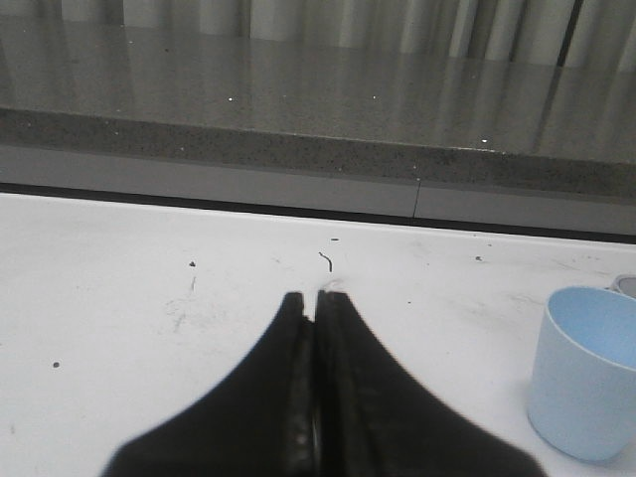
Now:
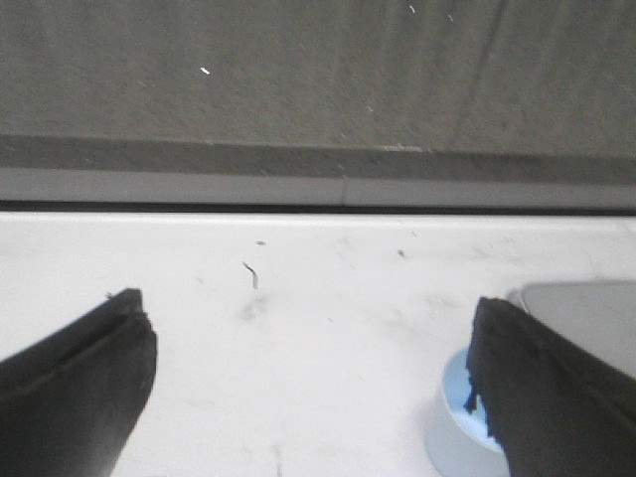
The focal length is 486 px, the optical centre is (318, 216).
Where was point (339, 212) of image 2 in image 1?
[411, 223]
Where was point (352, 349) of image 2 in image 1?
[435, 328]
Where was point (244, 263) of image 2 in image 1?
[320, 253]
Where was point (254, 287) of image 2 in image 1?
[331, 271]
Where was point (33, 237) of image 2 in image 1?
[118, 217]
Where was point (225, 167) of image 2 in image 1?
[304, 163]
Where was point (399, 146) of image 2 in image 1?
[476, 150]
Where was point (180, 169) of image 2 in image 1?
[262, 163]
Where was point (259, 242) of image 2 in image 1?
[333, 239]
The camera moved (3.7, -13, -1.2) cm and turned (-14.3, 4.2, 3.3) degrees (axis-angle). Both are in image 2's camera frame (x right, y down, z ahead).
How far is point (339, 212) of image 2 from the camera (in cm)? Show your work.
In image 1: (411, 223)
Lens distortion: small
Corrected for the turn = (411, 223) rotated by (14.3, -4.2, -3.3) degrees = (373, 96)
Parallax in y = 96 - 212 = -116 px
Pixels from centre = 96 - 216 = -120 px
Depth = (focal length * move down - pixels from centre * move ahead) / parallax = (486 * (-13) - (-120) * (-1.2)) / (-116) = (-6318 - 144) / (-116) = -6462 / (-116) = 55.7 cm
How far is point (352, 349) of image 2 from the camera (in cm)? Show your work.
In image 1: (435, 328)
Lens distortion: small
Corrected for the turn = (435, 328) rotated by (14.3, -4.2, -3.3) degrees = (398, 198)
Parallax in y = 198 - 349 = -151 px
Pixels from centre = 198 - 216 = -18 px
Depth = (focal length * move down - pixels from centre * move ahead) / parallax = (486 * (-13) - (-18) * (-1.2)) / (-151) = (-6318 - 21.6) / (-151) = -6339.6 / (-151) = 42.0 cm
